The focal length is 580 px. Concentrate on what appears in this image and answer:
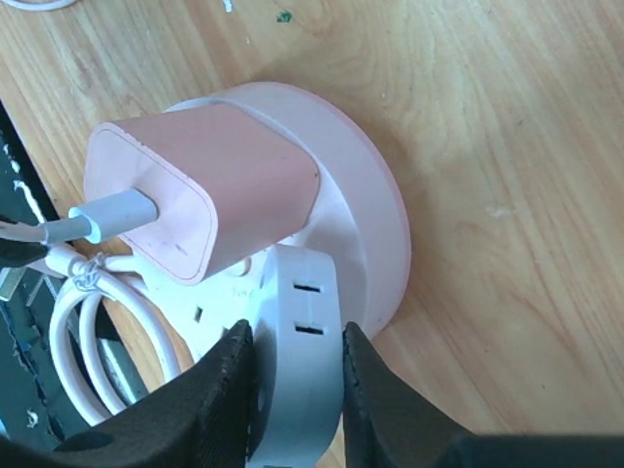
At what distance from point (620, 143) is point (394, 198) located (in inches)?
2.51

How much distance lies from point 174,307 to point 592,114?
150 mm

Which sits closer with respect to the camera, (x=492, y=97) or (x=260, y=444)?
(x=260, y=444)

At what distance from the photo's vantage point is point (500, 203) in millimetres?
177

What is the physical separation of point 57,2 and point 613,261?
0.24m

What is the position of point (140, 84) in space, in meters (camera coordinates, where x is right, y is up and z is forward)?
(-0.070, 0.061, 0.241)

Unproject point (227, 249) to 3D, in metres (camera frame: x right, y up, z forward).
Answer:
(-0.019, -0.004, 0.132)

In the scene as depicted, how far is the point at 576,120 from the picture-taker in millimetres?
163

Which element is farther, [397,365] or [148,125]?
[397,365]

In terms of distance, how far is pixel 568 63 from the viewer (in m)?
0.16

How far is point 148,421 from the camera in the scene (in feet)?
0.27

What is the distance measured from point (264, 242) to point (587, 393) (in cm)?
11.1

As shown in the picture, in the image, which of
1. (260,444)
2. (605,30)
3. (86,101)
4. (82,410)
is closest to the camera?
(260,444)

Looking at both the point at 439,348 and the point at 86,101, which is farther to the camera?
the point at 86,101

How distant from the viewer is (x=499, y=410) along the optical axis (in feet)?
0.62

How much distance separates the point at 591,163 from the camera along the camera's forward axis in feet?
0.53

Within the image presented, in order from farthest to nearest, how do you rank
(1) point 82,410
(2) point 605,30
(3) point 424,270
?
(1) point 82,410 → (3) point 424,270 → (2) point 605,30

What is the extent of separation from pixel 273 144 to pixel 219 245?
37 mm

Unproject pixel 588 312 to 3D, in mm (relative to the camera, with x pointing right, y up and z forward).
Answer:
(83, -24, 170)

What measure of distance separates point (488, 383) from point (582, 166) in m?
0.08

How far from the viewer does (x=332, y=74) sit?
19.8 cm

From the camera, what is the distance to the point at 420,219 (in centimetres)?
19.1

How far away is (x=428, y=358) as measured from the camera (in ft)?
0.65
